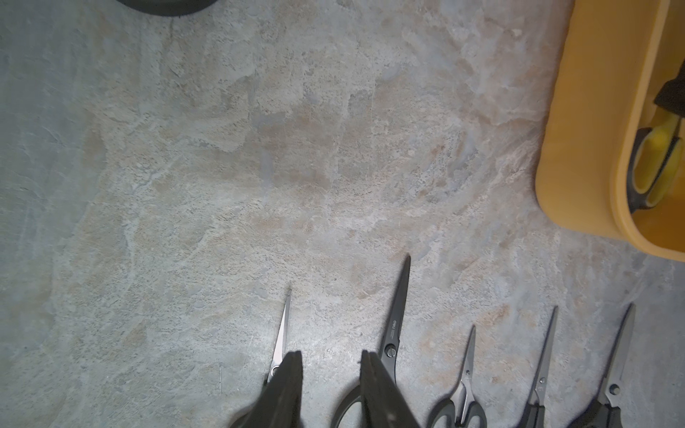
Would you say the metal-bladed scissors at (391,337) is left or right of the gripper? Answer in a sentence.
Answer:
That's right.
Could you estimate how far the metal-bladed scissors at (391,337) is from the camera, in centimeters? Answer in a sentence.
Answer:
That's 19.6 cm.
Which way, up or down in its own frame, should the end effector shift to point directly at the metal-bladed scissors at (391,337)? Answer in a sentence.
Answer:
Move the gripper down.
